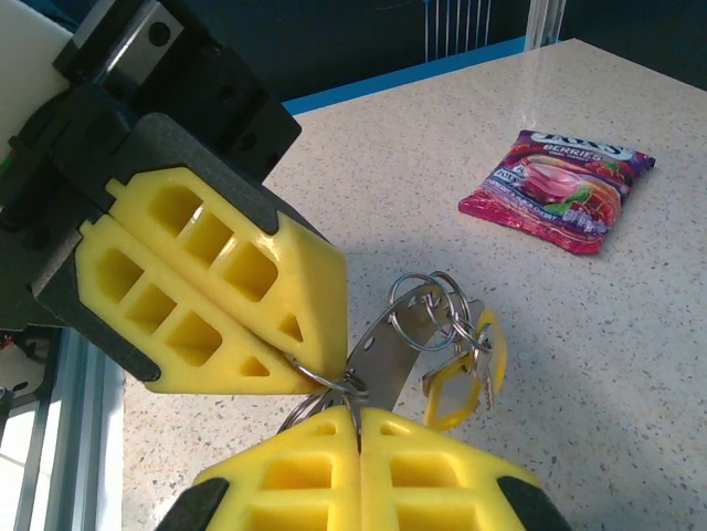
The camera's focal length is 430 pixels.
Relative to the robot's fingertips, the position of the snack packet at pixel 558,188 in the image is higher.
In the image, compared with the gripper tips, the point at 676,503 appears lower.
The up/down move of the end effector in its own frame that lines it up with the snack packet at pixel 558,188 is 3.3 centimeters down.
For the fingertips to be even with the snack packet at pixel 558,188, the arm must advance 31.2 centimeters.
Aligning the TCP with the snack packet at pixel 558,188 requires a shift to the right.
